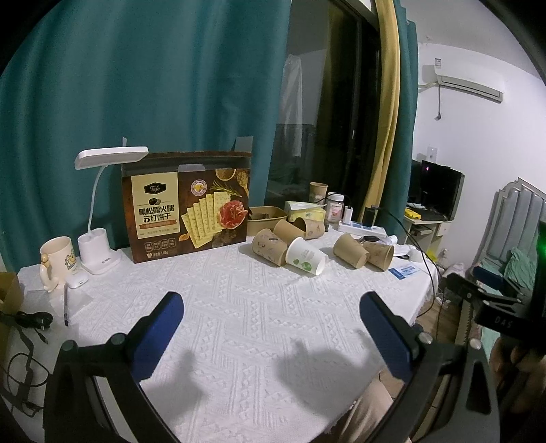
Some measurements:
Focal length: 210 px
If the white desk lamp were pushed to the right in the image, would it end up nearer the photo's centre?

yes

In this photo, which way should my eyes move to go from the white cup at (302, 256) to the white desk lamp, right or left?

left

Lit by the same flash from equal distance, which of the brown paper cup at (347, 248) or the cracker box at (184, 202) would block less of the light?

the brown paper cup

